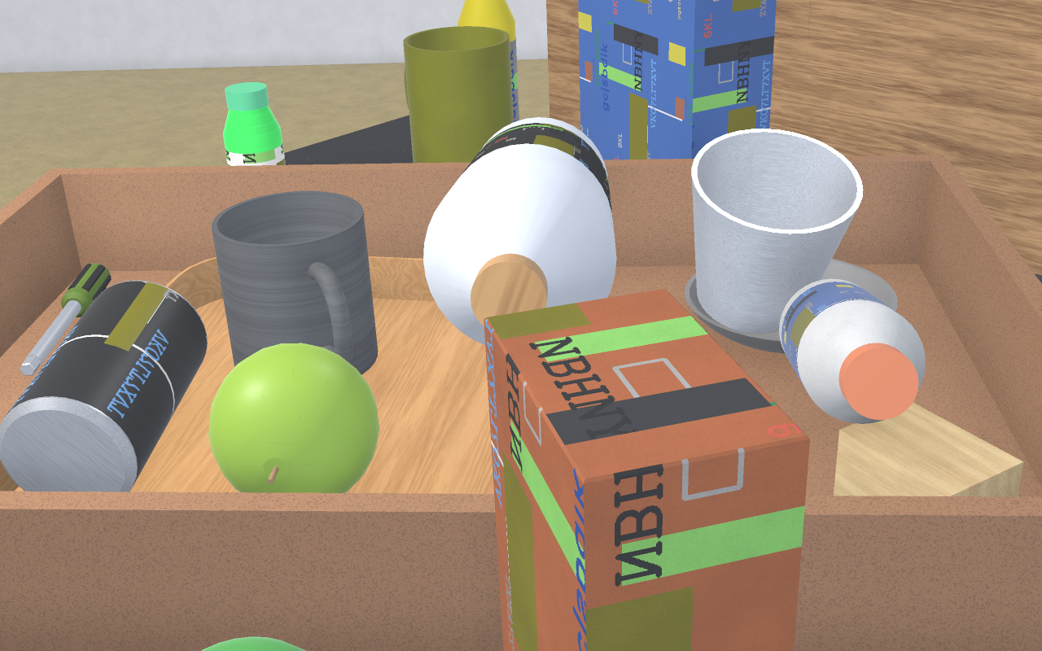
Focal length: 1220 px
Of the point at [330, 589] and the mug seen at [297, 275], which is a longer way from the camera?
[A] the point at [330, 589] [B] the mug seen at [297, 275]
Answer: [B]
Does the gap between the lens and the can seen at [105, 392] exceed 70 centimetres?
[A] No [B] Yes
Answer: [A]
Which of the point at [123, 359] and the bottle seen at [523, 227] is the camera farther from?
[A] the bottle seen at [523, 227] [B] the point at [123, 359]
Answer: [B]
